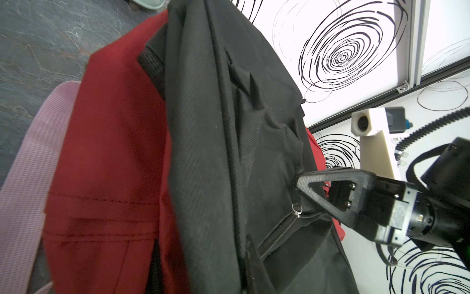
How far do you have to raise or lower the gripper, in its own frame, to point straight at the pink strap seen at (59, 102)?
up: 58 mm
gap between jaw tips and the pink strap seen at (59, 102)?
approximately 179 mm
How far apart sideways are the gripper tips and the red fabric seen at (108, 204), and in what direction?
left: 76 mm
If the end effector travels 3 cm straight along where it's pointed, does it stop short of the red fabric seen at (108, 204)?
no
